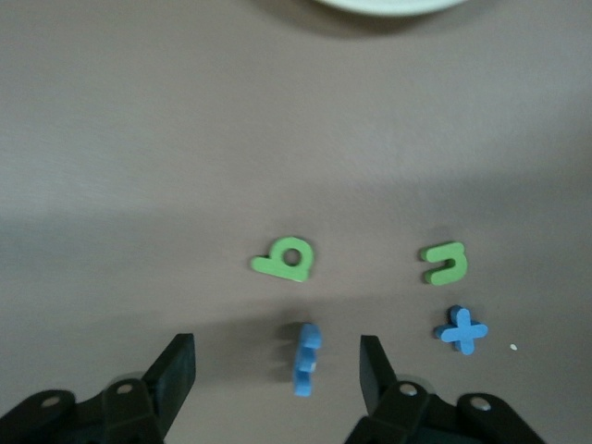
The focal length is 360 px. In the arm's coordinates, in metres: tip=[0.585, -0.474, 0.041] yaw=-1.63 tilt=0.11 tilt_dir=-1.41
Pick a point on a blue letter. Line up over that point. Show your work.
Blue letter: pixel (305, 359)
Going straight down, the gripper lands at: (273, 326)
Error right in the image ≈ 0.016 m
Error up in the image ≈ -0.012 m
Image right, in the arm's axes = (cos(yaw), sin(yaw)) = (cos(-1.63), sin(-1.63)) = (-0.059, -0.998)
Image up, in the arm's axes = (-sin(yaw), cos(yaw)) = (0.998, -0.059)
Move = error right × image right + error up × image up = 0.016 × (-0.059, -0.998) + (-0.012) × (0.998, -0.059) = (-0.013, -0.015) m
Goal = tip + move = (0.585, -0.474) + (-0.013, -0.015) = (0.572, -0.489) m
Distance to move = √((-0.013)² + (-0.015)²) = 0.01985 m
Lined up to begin with (within 0.02 m)? 0.01985 < 0.02, so yes
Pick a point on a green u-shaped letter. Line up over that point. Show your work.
Green u-shaped letter: pixel (460, 263)
Going straight down, the gripper lands at: (273, 326)
Error right in the image ≈ 0.110 m
Error up in the image ≈ 0.035 m
Image right, in the arm's axes = (cos(yaw), sin(yaw)) = (cos(-1.63), sin(-1.63)) = (-0.059, -0.998)
Image up, in the arm's axes = (-sin(yaw), cos(yaw)) = (0.998, -0.059)
Move = error right × image right + error up × image up = 0.110 × (-0.059, -0.998) + 0.035 × (0.998, -0.059) = (0.028, -0.112) m
Goal = tip + move = (0.585, -0.474) + (0.028, -0.112) = (0.613, -0.586) m
Distance to move = √(0.028² + (-0.112)²) = 0.115 m
Lined up to begin with (within 0.02 m)? 0.115 ≥ 0.02, so no
